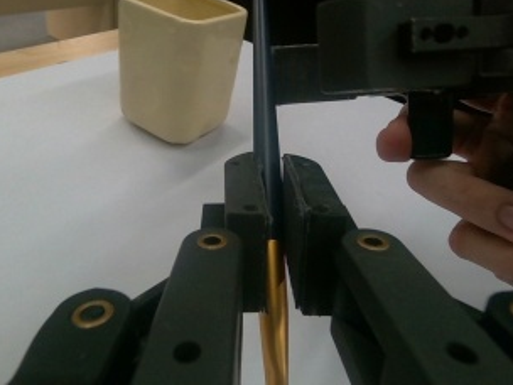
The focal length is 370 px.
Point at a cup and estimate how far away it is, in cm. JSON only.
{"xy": [181, 26], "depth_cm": 25.9}
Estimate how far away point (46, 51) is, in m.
0.469
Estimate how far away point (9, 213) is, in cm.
24.0
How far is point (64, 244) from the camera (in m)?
0.231
